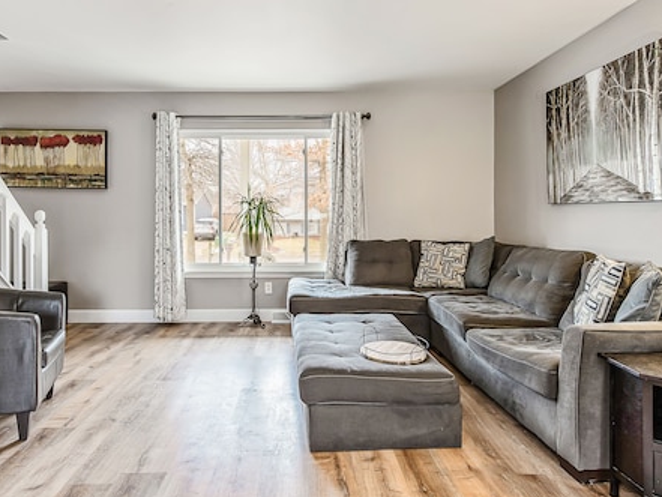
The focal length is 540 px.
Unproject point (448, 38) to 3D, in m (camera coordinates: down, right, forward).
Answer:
(-1.55, 0.86, 3.93)

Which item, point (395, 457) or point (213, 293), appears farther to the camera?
point (213, 293)

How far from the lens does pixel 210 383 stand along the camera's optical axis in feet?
12.2

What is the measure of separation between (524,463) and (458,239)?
3494mm

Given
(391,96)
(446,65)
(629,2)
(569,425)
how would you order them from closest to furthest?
(569,425)
(629,2)
(446,65)
(391,96)

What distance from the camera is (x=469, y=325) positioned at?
356 centimetres

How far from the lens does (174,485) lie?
7.61 ft

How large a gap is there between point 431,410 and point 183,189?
4012mm

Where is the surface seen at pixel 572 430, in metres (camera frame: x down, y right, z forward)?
(0.78, 1.03, 2.31)

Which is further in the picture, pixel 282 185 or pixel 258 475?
pixel 282 185

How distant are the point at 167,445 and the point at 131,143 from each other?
3850 millimetres

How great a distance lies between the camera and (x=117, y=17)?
351 centimetres

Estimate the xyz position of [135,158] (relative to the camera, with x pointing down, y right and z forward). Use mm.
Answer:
(-959, -2074, 5703)

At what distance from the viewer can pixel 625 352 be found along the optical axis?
222cm

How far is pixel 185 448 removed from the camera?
8.87ft

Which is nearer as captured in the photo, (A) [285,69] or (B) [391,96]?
(A) [285,69]

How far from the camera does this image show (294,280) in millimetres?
5358

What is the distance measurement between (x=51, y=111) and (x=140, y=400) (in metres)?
3.73

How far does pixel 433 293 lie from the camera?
4780mm

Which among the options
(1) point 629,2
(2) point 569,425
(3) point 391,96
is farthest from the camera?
(3) point 391,96

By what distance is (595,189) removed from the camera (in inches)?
146

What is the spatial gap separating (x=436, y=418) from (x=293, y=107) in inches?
154

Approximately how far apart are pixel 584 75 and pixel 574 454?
2703mm
